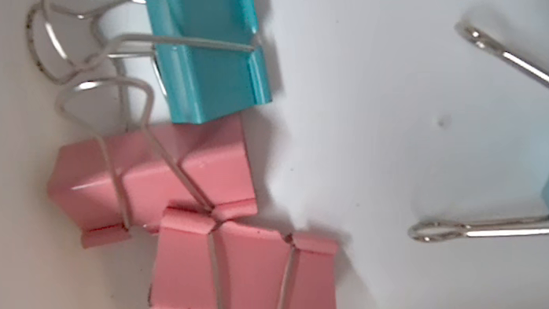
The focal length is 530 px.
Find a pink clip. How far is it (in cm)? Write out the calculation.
Location: (251, 249)
Edge pixels: (156, 260), (335, 284)
Span in the image = √((335 - 156)² + (284 - 260)²) = 181 px
Physical span ≈ 5.0 cm
Distance = focal length · physical span / span in the image = 530 · 5.0 / 181 = 14.6 cm
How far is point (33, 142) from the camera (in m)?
0.14
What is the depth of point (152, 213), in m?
0.15
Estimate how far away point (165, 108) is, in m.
0.15
